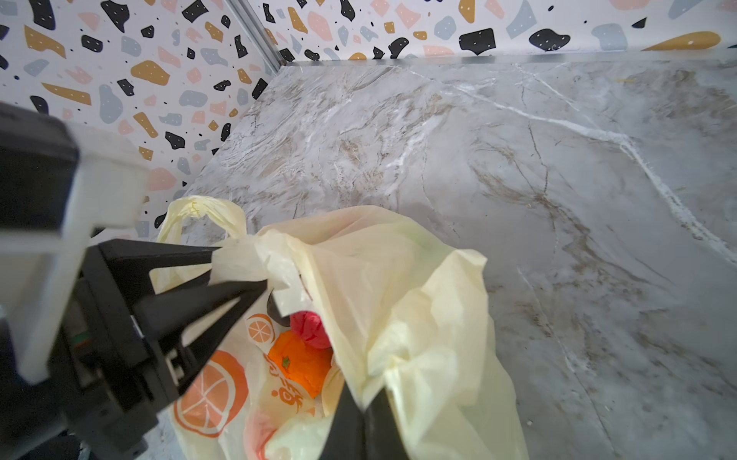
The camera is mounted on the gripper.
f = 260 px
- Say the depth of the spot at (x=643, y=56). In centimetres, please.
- Roughly 30.4 cm.
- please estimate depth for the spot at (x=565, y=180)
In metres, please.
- Roughly 0.272 m.
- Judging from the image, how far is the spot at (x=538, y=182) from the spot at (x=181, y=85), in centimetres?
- Roughly 71.1 cm.
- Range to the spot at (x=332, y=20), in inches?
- Roughly 20.6 in.
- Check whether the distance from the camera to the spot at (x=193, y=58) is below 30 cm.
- No.
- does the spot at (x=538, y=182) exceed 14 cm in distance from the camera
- Yes.
